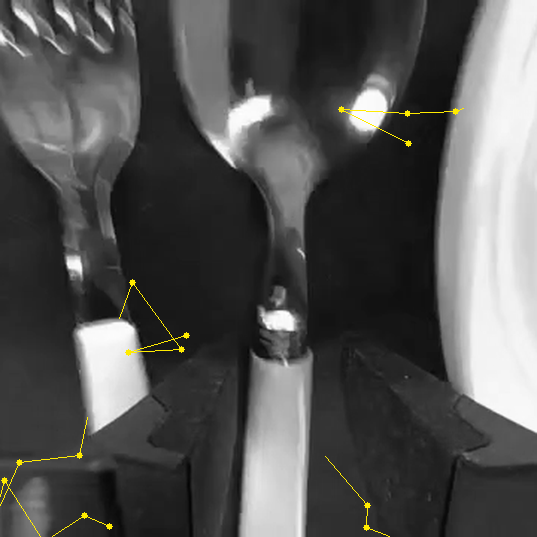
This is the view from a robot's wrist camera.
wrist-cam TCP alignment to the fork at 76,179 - left: 1.7 in; up: 1.6 in
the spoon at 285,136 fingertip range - 1.9 in
